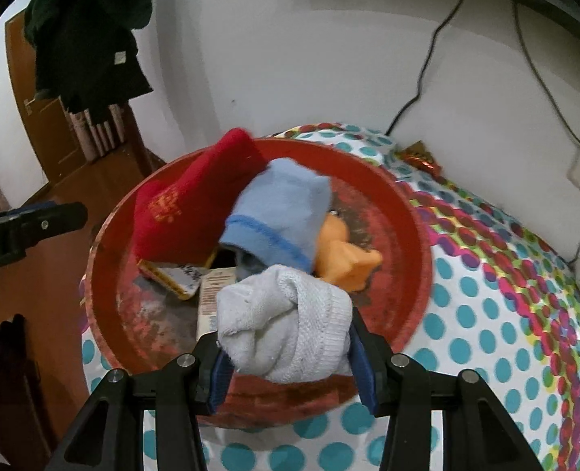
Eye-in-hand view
Query: If you stretched a string from the light blue sock at (277, 213) straight to the rolled white sock at (285, 326), how long would it be? Use a full sentence.
Result: The segment joining the light blue sock at (277, 213) and the rolled white sock at (285, 326) has a length of 8.2 centimeters.
Query: How far does the camera sit from the rolled white sock at (285, 326)? Use a full sentence.
Result: Along the camera's viewing axis, the rolled white sock at (285, 326) is 8.5 centimeters out.
Query: What distance separates the light blue sock at (277, 213) from the camera? Use a full sentence.
Result: In camera coordinates, the light blue sock at (277, 213) has a depth of 15.3 centimeters.
Query: For the log: distance between the spot at (199, 393) and the spot at (282, 202)? Use a full sentence.
Result: Taking depth into account, the spot at (199, 393) and the spot at (282, 202) are 12.0 centimeters apart.
